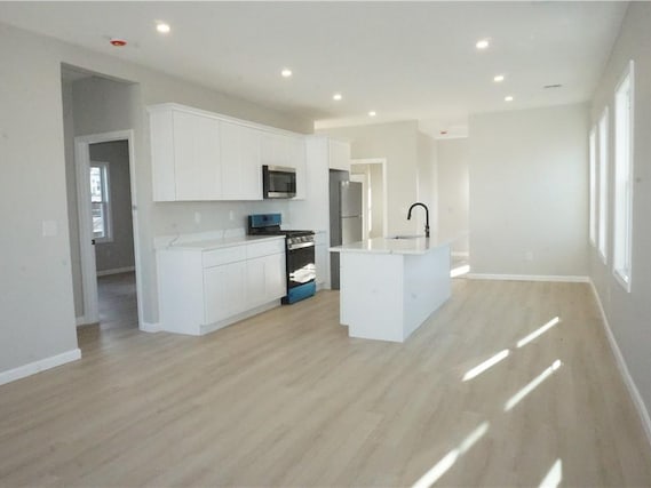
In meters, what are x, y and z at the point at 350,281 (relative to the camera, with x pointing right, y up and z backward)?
(0.23, -0.35, -4.72)

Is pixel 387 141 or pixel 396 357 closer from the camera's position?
pixel 396 357

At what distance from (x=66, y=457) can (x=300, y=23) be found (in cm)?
320

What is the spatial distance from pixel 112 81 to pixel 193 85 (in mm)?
843

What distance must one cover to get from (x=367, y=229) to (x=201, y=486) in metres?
7.86

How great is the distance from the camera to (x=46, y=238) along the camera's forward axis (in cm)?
394

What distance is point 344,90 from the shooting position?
6.02 m

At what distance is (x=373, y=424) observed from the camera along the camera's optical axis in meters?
2.89

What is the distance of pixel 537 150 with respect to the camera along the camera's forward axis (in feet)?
25.1

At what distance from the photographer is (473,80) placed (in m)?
5.65

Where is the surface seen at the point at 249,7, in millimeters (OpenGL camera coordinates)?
(-513, 1608, -3409)

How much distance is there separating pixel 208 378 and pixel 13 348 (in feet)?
4.88

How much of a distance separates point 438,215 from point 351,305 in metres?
6.94

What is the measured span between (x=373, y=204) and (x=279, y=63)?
19.3 ft

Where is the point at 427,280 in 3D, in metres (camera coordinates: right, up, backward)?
(1.08, -0.39, -5.39)

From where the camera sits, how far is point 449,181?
1111cm

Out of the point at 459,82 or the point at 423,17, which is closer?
the point at 423,17

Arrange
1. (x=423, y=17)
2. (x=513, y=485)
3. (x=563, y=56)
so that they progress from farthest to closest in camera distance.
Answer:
1. (x=563, y=56)
2. (x=423, y=17)
3. (x=513, y=485)

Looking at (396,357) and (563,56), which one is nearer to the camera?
(396,357)

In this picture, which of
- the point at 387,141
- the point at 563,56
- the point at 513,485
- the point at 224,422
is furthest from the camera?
the point at 387,141

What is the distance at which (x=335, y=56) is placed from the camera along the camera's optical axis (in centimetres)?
460

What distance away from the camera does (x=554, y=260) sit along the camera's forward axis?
7.69 m

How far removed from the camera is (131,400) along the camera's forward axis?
3.29 metres
